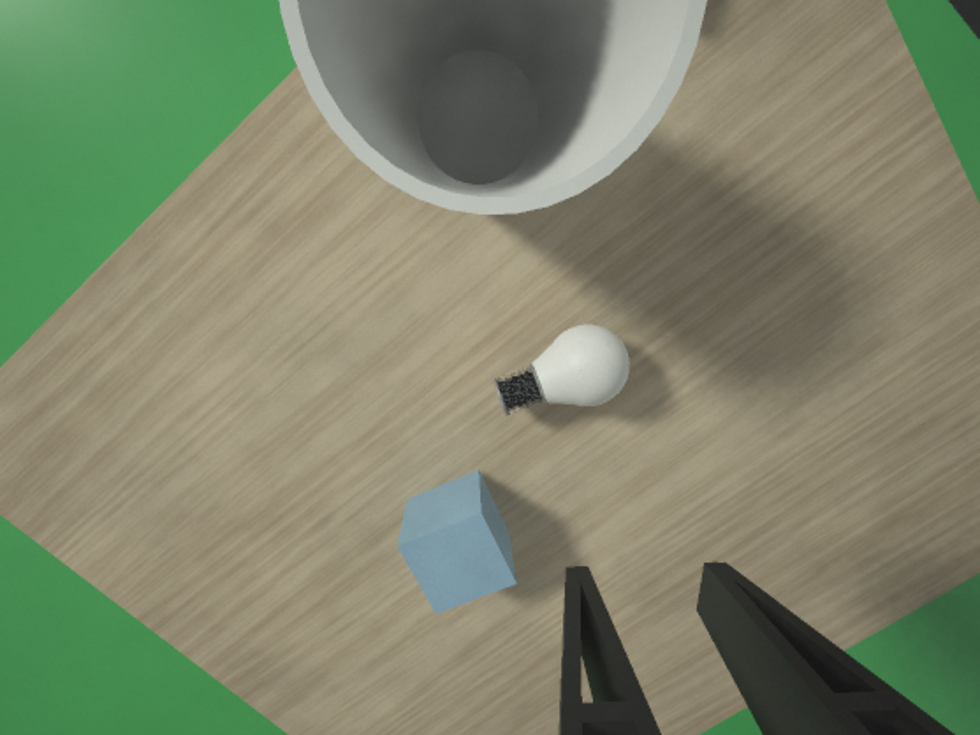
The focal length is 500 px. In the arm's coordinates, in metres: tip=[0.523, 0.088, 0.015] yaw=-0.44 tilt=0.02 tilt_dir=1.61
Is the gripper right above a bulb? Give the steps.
Bulb: pixel (570, 371)
Going straight down, the gripper lands at: (543, 389)
Gap right in the image ~ 0.009 m
Gap up in the image ~ 0.009 m
Image right, in the arm's axes = (cos(yaw), sin(yaw)) = (cos(-0.44), sin(-0.44)) = (0.905, -0.426)
Image up, in the arm's axes = (-sin(yaw), cos(yaw)) = (0.426, 0.905)
Move = gap right * image right + gap up * image up = 0.009 * (0.905, -0.426) + 0.009 * (0.426, 0.905) = (0.012, 0.004) m
New position = tip + move = (0.523, 0.088) + (0.012, 0.004) = (0.535, 0.092) m
Length of the move = sqrt(0.012**2 + 0.004**2) = 0.013 m
Lined up (within 0.02 m)? 0.013 < 0.02, so yes
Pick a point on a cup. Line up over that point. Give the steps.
Cup: pixel (493, 71)
Going straight down, the gripper lands at: (543, 389)
Gap right in the image ~ -0.018 m
Gap up in the image ~ 0.112 m
Image right, in the arm's axes = (cos(yaw), sin(yaw)) = (cos(-0.44), sin(-0.44)) = (0.905, -0.426)
Image up, in the arm's axes = (-sin(yaw), cos(yaw)) = (0.426, 0.905)
Move = gap right * image right + gap up * image up = -0.018 * (0.905, -0.426) + 0.112 * (0.426, 0.905) = (0.031, 0.109) m
New position = tip + move = (0.523, 0.088) + (0.031, 0.109) = (0.554, 0.197) m
Length of the move = sqrt(0.031**2 + 0.109**2) = 0.113 m
Lined up before moving (within 0.02 m)? 0.113 >= 0.02, so no
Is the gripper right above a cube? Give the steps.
Cube: pixel (456, 542)
Going straight down, the gripper lands at: (543, 389)
Gap right in the image ~ -0.034 m
Gap up in the image ~ -0.059 m
Image right, in the arm's axes = (cos(yaw), sin(yaw)) = (cos(-0.44), sin(-0.44)) = (0.905, -0.426)
Image up, in the arm's axes = (-sin(yaw), cos(yaw)) = (0.426, 0.905)
Move = gap right * image right + gap up * image up = -0.034 * (0.905, -0.426) + (-0.059) * (0.426, 0.905) = (-0.056, -0.039) m
New position = tip + move = (0.523, 0.088) + (-0.056, -0.039) = (0.467, 0.049) m
Length of the move = sqrt((-0.056)**2 + (-0.039)**2) = 0.068 m
Lined up (within 0.02 m)? 0.068 >= 0.02, so no
